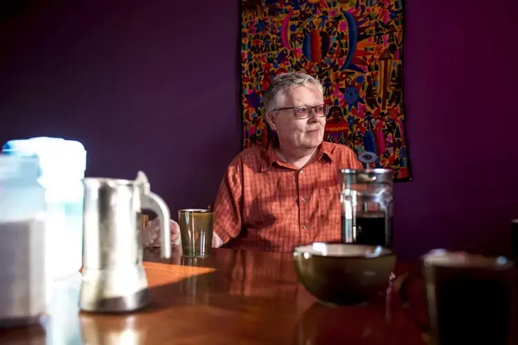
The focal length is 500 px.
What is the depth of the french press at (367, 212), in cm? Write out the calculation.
Opposite edges: (367, 168), (367, 244)
Physical size ≈ 17.7 cm
Apparent size = 244 - 168 = 76 px
Depth = focal length · physical size / apparent size = 500 · 17.7 / 76 = 116.4 cm
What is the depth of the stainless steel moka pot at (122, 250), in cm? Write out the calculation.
Opposite edges: (138, 171), (134, 310)
Physical size ≈ 22.2 cm
Apparent size = √((138 - 134)² + (310 - 171)²) = 139 px
Depth = focal length · physical size / apparent size = 500 · 22.2 / 139 = 79.9 cm
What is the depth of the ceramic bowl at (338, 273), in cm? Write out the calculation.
Opposite edges: (293, 261), (395, 264)
Physical size ≈ 16.2 cm
Apparent size = √((395 - 293)² + (264 - 261)²) = 102 px
Depth = focal length · physical size / apparent size = 500 · 16.2 / 102 = 79.4 cm
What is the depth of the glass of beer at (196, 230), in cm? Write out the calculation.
Opposite edges: (196, 208), (196, 257)
Physical size ≈ 13.1 cm
Apparent size = 257 - 208 = 49 px
Depth = focal length · physical size / apparent size = 500 · 13.1 / 49 = 133.7 cm
